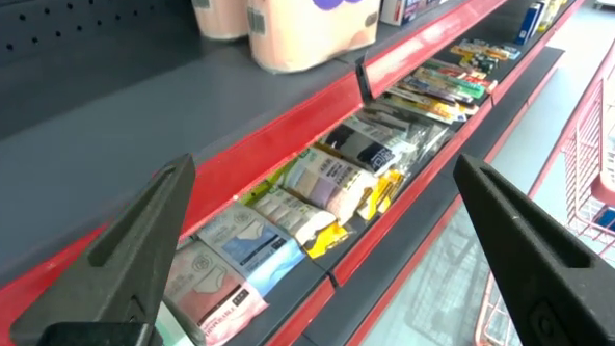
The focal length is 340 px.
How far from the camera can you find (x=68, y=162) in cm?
26.0

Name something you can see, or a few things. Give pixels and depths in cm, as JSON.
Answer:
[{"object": "tissue pack", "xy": [301, 27], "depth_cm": 32.0}]

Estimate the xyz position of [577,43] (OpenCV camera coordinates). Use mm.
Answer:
(2019, -973, 2618)

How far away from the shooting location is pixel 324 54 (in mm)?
354

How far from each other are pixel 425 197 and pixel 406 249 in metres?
0.248

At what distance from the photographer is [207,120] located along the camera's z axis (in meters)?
0.289

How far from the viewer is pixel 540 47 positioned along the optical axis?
146.1cm

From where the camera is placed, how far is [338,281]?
67.1cm

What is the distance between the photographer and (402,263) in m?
1.119

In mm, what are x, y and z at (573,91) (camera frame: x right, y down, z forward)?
(1650, -501, 2156)

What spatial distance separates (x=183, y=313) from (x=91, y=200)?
15.78 inches

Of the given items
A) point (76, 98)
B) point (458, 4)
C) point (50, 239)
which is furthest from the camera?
point (458, 4)

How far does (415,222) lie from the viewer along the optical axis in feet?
4.023

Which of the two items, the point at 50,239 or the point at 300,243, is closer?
the point at 50,239

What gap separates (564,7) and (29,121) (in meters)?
2.247

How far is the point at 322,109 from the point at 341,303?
32.55 inches

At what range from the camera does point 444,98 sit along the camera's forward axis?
1065mm

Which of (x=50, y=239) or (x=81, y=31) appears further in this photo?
(x=81, y=31)
